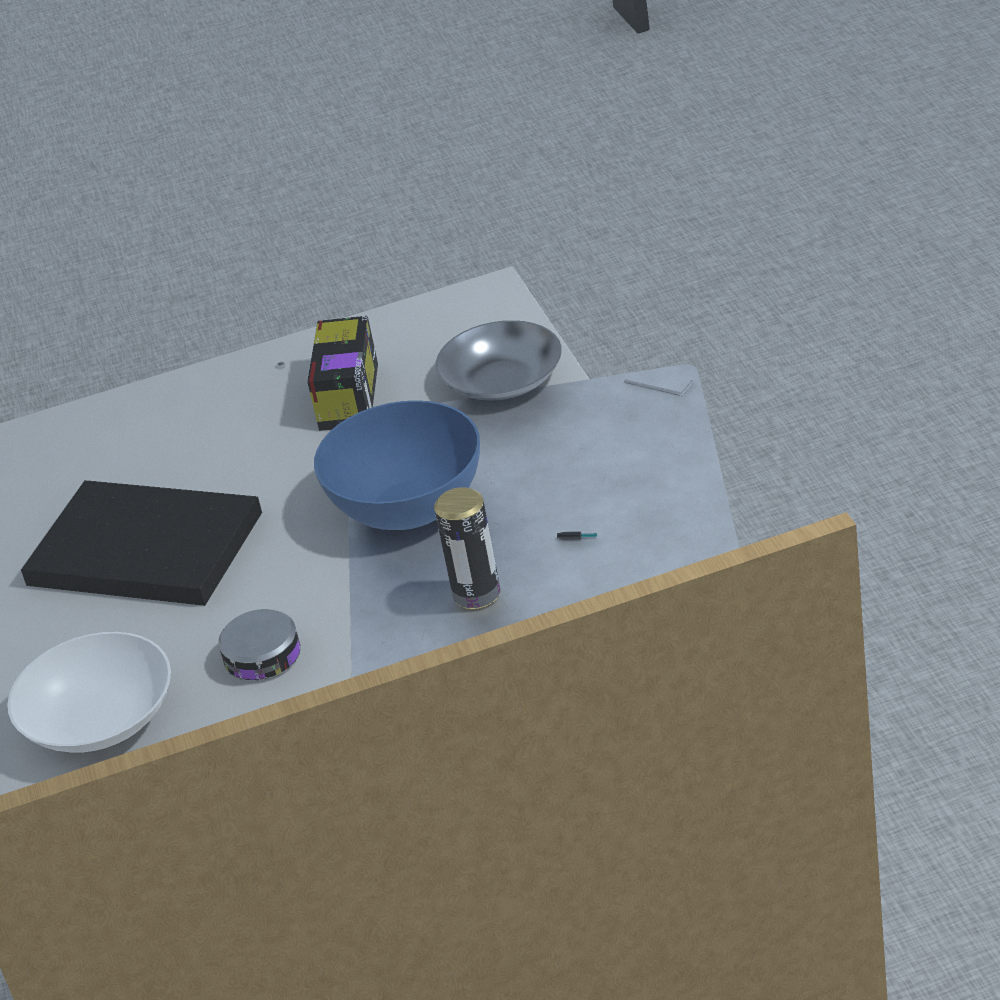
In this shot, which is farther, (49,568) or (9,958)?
(49,568)

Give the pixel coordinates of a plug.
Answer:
(574, 535)

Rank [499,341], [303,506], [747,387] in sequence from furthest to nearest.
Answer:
[747,387], [499,341], [303,506]

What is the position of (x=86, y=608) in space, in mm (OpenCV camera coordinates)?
(-469, 123, 2627)

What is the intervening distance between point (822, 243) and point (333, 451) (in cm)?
201.3

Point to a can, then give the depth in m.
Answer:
(467,547), 2.468 m

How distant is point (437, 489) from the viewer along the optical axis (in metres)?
2.572

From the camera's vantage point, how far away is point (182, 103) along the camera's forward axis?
5.329 m

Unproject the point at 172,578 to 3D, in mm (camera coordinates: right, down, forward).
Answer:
(-368, 88, 2605)

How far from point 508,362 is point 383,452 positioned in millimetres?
241

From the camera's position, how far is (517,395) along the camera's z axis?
279.6cm

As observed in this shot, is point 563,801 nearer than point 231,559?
Yes

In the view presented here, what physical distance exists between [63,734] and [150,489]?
0.390 metres

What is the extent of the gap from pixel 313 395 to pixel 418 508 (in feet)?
0.954

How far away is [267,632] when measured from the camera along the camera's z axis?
2493 mm

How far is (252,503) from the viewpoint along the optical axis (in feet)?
8.835

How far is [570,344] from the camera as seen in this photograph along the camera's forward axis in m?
4.334

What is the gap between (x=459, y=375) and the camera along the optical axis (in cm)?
286.2

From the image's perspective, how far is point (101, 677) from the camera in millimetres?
2515
